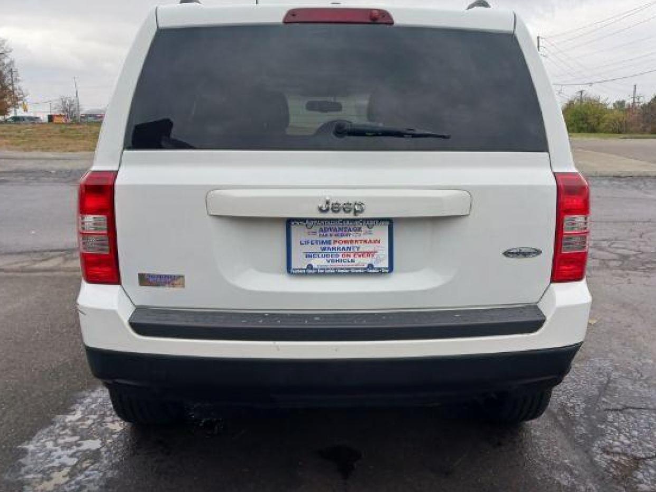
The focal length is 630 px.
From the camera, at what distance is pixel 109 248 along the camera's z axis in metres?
2.38

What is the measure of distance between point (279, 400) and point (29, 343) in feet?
9.17

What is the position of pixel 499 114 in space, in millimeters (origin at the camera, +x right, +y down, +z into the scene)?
(680, -523, 2462)

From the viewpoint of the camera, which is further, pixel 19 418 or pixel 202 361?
pixel 19 418

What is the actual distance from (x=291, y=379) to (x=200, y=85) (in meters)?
1.17

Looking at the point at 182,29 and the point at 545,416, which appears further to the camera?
the point at 545,416

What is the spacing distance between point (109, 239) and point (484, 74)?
1.60m

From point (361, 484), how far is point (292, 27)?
1944mm

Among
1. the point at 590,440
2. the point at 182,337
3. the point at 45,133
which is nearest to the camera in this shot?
the point at 182,337

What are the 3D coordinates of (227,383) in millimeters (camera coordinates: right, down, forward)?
(-375, 516, 2357)

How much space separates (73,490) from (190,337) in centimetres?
99

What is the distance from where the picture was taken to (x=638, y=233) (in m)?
8.54

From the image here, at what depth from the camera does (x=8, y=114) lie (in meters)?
71.1

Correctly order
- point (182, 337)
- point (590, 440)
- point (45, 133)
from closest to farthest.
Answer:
point (182, 337)
point (590, 440)
point (45, 133)

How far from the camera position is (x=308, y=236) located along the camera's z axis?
2.35 m

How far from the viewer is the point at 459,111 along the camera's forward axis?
2.45 meters

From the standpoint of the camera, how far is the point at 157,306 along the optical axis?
2.40 meters

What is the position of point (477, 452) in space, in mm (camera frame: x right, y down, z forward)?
(721, 994, 3000)

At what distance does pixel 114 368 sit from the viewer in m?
2.40

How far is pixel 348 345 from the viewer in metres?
2.31

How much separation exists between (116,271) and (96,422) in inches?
51.4

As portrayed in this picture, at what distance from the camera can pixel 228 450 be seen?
301 centimetres
